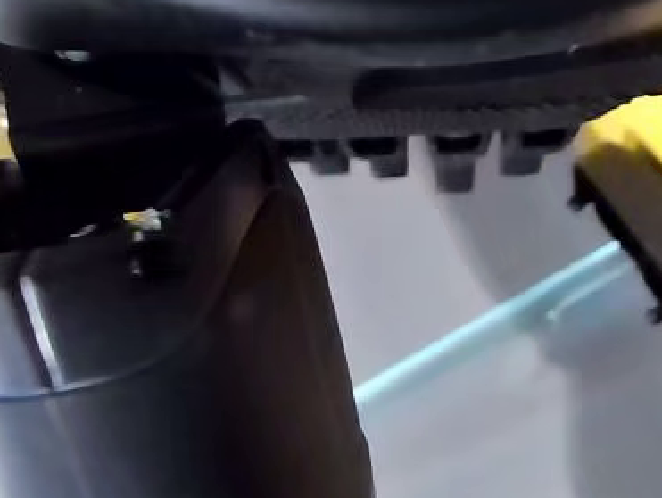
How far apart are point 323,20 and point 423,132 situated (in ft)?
0.106

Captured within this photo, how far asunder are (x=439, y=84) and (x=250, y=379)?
45 mm

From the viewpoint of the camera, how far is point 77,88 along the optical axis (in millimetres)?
70

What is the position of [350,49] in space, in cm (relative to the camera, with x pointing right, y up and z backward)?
(0.2, 2.3, -6.2)

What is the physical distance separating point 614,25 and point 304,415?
6.0cm

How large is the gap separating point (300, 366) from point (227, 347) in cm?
1.4

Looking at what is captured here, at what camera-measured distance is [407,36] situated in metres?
0.059

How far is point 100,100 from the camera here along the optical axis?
70 mm

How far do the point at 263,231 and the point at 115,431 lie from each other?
0.091 feet

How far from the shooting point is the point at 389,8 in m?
0.057

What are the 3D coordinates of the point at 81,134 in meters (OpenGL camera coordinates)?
(-0.032, 0.015, -0.070)

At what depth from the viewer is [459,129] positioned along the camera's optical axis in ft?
0.271

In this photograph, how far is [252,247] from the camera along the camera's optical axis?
6.8cm

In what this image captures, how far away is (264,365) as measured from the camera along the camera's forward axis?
0.222 ft

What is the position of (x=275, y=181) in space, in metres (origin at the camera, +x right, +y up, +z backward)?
(-0.007, 0.009, -0.074)

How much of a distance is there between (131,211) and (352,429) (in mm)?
47

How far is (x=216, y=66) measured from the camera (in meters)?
0.069

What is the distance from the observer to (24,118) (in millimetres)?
70
